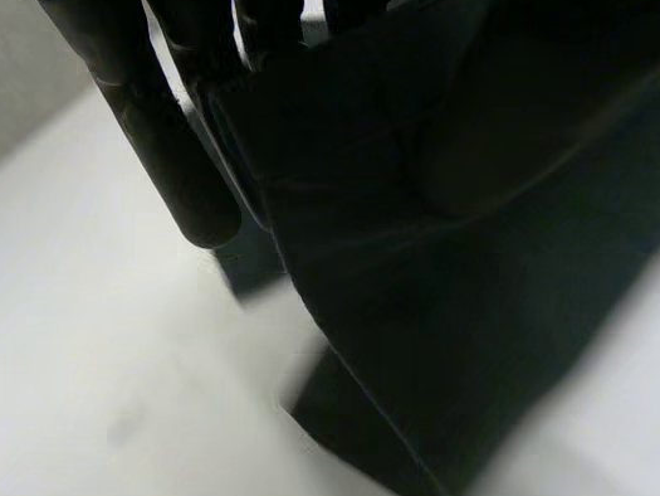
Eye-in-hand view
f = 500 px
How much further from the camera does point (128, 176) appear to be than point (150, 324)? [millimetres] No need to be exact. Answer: 125
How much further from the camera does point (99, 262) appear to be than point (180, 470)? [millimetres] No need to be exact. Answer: 137
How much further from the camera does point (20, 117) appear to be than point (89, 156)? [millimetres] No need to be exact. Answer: 97
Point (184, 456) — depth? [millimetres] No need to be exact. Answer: 329
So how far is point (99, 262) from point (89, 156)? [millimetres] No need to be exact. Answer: 192
